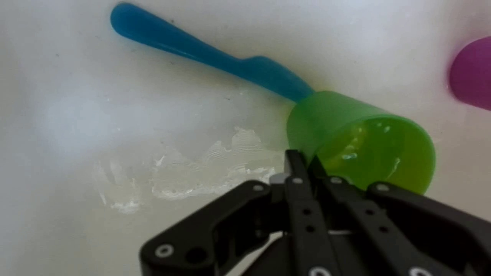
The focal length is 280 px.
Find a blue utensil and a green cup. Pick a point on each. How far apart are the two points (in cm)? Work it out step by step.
Blue utensil: pixel (135, 23), depth: about 19.1 cm
Green cup: pixel (370, 146), depth: about 19.2 cm
Offset in the image plane: about 18.0 cm
Depth offset = 19.2 - 19.1 = 0.1 cm
Distance = sqrt(offset in the image plane^2 + depth offset^2) = sqrt(18.0^2 + 0.1^2) = 18.0 cm
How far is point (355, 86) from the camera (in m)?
0.239
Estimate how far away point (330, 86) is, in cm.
23.5
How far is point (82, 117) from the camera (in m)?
0.206
